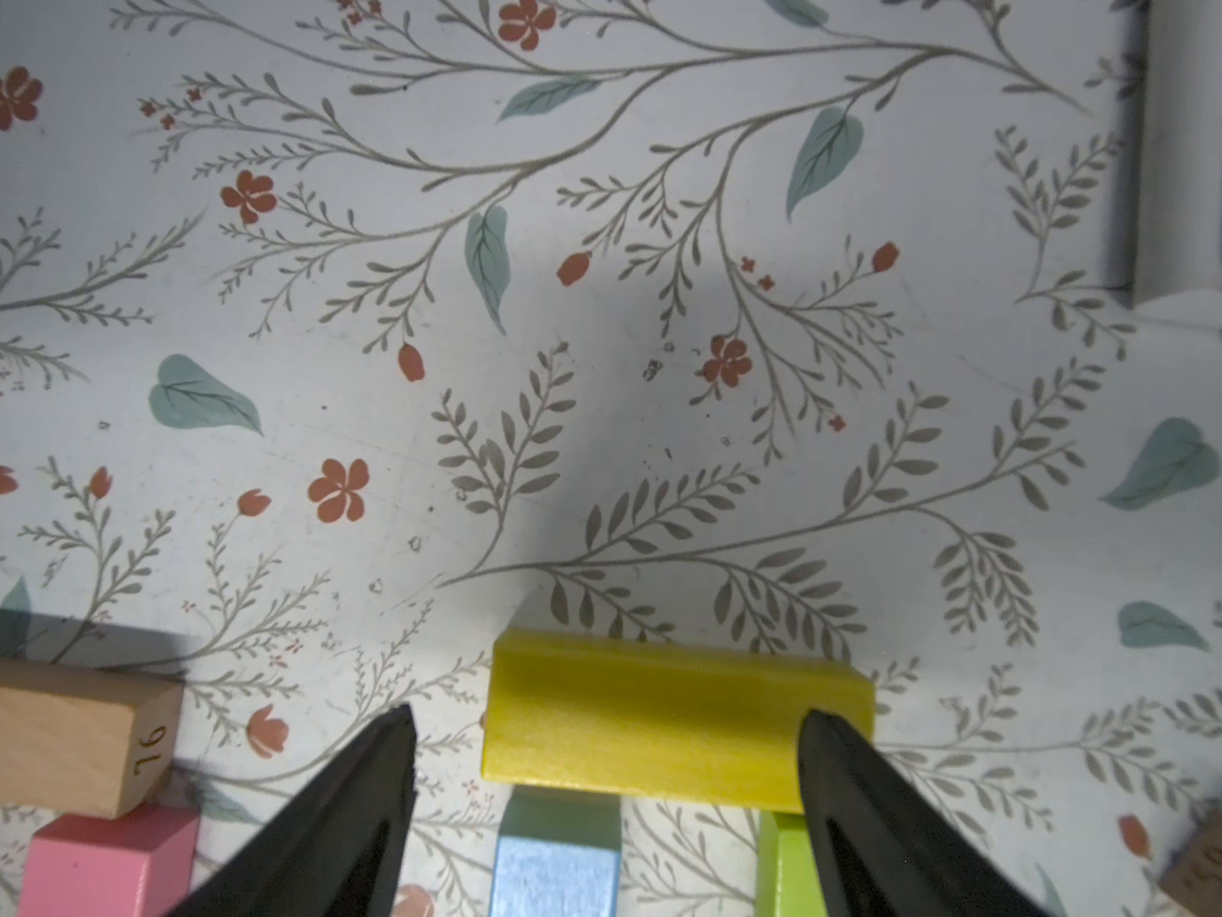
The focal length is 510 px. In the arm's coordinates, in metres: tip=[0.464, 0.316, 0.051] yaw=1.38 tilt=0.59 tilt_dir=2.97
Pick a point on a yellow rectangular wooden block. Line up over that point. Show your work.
Yellow rectangular wooden block: pixel (677, 717)
Spot straight below the gripper: (618, 698)
Gap right in the image ≈ 0.014 m
Gap up in the image ≈ -0.003 m
Image right, in the arm's axes = (cos(yaw), sin(yaw)) = (cos(1.38), sin(1.38)) = (0.190, 0.982)
Image up, in the arm's axes = (-sin(yaw), cos(yaw)) = (-0.982, 0.190)
Move = gap right * image right + gap up * image up = 0.014 * (0.190, 0.982) + (-0.003) * (-0.982, 0.190) = (0.006, 0.013) m
Target = tip + move = (0.464, 0.316) + (0.006, 0.013) = (0.470, 0.329) m
Distance to move = sqrt(0.006^2 + 0.013^2) = 0.014 m
Lined up already (within 0.02 m)? 0.014 < 0.02, so yes
